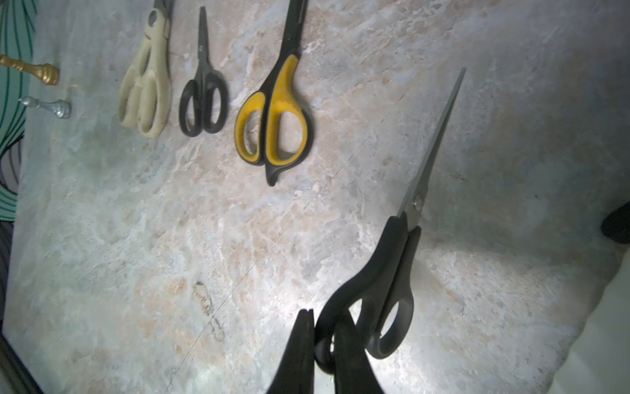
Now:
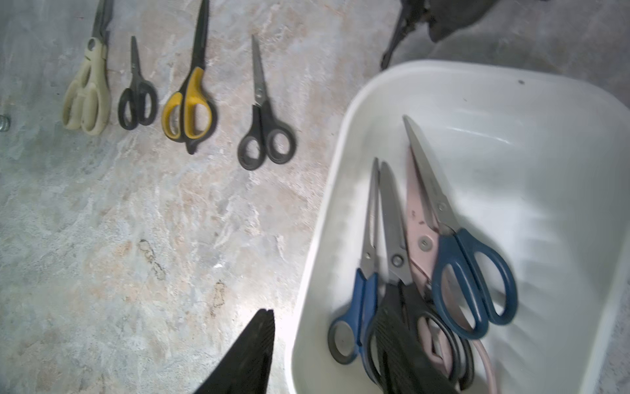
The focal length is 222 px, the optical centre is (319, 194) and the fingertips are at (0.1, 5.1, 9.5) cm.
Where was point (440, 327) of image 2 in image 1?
out of view
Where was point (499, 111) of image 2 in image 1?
out of view
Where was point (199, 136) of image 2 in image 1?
[285, 163]
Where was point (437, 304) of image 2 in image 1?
out of view
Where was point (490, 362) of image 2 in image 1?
out of view
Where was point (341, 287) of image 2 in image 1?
out of view
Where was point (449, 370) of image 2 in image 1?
out of view
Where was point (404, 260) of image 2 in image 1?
out of view
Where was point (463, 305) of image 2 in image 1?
out of view
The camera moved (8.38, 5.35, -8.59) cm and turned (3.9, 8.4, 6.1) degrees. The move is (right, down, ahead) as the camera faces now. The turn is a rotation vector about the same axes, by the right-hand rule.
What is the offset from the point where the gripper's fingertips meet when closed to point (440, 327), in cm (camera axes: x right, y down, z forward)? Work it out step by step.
Match in image 1: out of view, so can't triangulate
Depth: about 16.8 cm
Right of the camera: about 9.2 cm
Down from the camera: about 9.4 cm
Offset = (right, down, depth) - fingertips = (9.2, 9.4, 16.8) - (0.1, 5.1, 9.5) = (9.1, 4.3, 7.3) cm
Between the fingers? no
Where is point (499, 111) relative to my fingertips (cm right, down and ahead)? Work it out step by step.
Match in image 1: out of view, so can't triangulate
Depth: about 15.0 cm
Right of the camera: about 12.2 cm
Down from the camera: about -5.2 cm
Offset = (right, down, depth) - fingertips = (12.2, -5.2, 15.0) - (0.1, 5.1, 9.5) = (12.1, -10.3, 5.5) cm
Between the fingers? no
